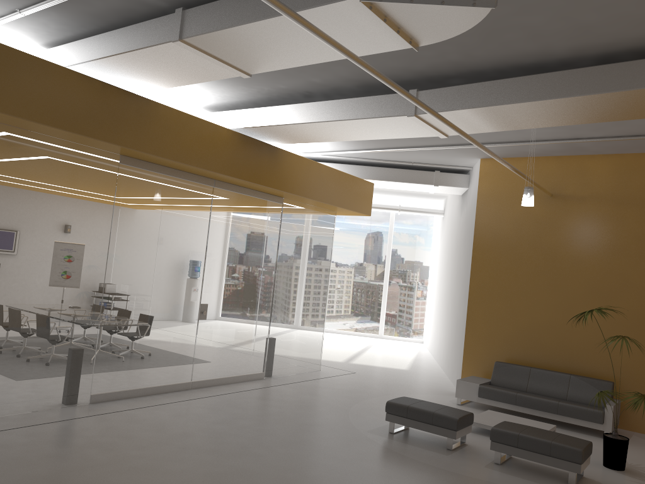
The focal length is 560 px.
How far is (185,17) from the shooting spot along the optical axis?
213 inches

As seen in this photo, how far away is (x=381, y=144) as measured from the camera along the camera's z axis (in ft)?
34.3

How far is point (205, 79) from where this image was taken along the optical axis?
6.53m

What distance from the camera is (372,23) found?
4656mm

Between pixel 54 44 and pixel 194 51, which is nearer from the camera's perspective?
pixel 194 51

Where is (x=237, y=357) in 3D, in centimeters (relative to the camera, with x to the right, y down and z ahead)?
(-144, 194, 944)

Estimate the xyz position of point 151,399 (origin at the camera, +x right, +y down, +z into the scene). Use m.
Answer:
(-2.38, 2.19, 7.77)

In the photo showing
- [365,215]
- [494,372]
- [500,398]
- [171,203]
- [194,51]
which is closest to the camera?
[194,51]

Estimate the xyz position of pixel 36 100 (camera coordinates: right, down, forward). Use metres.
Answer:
(-3.07, -1.52, 6.00)

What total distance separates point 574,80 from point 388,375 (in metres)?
7.52

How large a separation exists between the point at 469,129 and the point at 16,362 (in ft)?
20.2

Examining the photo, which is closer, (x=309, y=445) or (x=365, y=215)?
(x=309, y=445)

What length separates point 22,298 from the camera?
6478 mm

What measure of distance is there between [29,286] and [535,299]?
26.2ft

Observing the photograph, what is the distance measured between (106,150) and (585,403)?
8.06m

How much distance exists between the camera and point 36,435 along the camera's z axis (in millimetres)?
5843

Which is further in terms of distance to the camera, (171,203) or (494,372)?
(494,372)

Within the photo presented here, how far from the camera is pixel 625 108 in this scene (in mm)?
5925

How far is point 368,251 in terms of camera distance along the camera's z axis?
1893 centimetres

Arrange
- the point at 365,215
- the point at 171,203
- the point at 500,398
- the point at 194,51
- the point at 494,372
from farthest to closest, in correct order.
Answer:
the point at 365,215, the point at 494,372, the point at 500,398, the point at 171,203, the point at 194,51

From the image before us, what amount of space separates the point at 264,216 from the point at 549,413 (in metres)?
5.61

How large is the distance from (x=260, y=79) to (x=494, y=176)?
205 inches

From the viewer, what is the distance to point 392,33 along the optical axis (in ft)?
15.7
